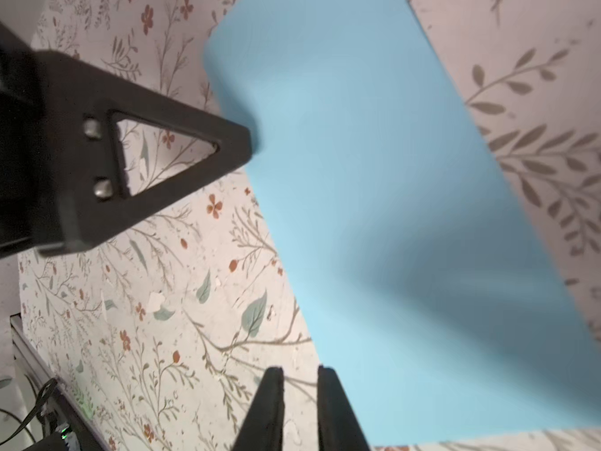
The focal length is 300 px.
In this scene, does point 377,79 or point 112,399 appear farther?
point 112,399

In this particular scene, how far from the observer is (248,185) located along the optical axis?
0.166m

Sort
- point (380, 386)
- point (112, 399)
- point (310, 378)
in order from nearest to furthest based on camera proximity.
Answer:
point (380, 386), point (310, 378), point (112, 399)

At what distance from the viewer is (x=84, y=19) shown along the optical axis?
26.0 cm

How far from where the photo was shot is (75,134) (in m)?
0.105

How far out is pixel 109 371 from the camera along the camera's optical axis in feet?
0.998

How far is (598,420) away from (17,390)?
664 millimetres

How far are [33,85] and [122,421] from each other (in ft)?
1.030

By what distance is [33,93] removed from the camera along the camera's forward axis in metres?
0.095

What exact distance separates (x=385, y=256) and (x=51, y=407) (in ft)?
1.601

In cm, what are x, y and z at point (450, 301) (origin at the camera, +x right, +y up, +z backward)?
(5.6, -2.6, -11.3)

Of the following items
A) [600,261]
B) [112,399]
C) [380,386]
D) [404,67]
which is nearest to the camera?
[600,261]

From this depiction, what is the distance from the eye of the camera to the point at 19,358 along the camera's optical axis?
52.6 centimetres

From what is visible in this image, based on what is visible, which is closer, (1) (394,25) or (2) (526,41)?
(2) (526,41)

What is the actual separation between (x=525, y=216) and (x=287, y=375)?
131mm

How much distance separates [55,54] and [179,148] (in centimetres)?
10.0

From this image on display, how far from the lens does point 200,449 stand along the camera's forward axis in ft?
0.732

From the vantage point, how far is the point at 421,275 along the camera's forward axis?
118 mm

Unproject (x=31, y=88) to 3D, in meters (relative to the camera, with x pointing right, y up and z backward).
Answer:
(-0.086, 0.041, -0.095)

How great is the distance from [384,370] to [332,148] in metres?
0.094

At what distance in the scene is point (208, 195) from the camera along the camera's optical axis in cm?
18.6

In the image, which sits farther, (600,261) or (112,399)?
(112,399)

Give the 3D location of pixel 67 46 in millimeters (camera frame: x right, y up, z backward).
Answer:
(-226, 163, -286)
